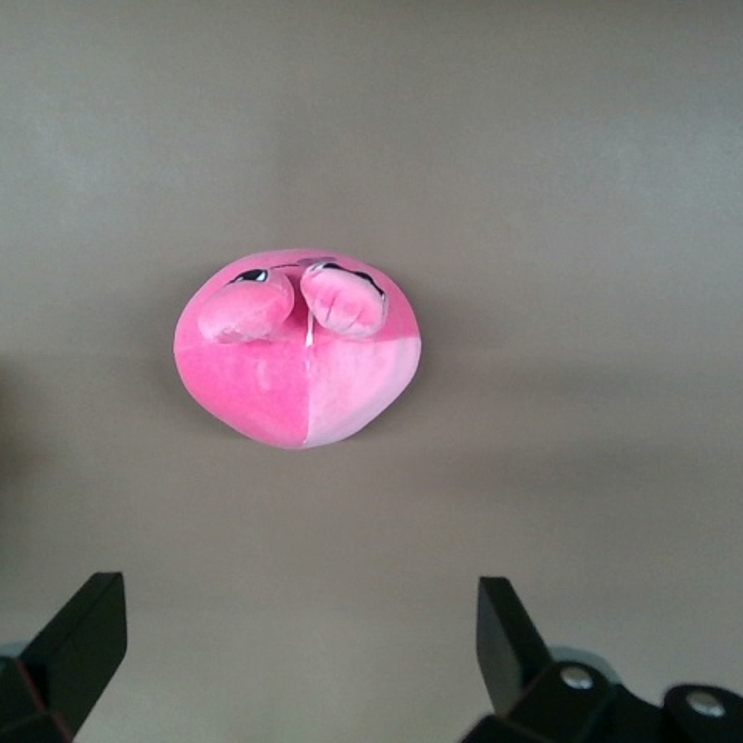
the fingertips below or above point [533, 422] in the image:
Below.
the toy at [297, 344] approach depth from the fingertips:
23.3 cm.
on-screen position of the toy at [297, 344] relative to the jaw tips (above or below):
Above.
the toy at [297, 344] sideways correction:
Left: 1.9 cm.
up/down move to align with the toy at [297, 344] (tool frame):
Up: 5.2 cm.
